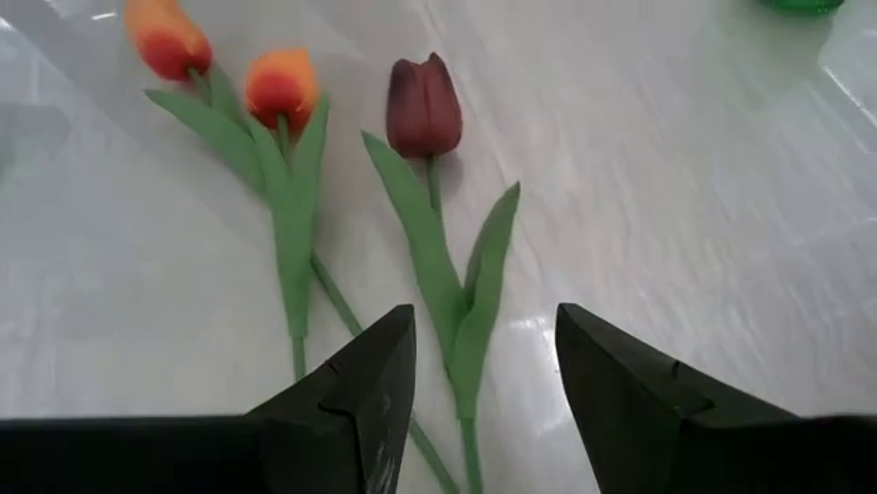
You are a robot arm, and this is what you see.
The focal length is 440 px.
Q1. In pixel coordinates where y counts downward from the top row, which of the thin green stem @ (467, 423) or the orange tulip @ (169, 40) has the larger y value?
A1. the thin green stem

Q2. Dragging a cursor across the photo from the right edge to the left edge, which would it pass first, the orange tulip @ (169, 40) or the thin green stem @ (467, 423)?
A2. the thin green stem

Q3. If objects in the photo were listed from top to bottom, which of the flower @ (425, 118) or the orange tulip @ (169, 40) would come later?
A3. the flower

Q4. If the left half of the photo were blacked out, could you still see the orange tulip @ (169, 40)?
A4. no

